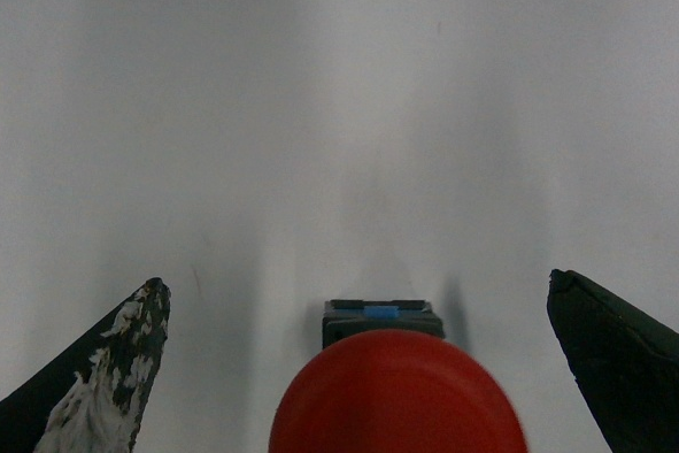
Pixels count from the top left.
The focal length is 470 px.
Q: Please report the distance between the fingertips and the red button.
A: 0.026 m
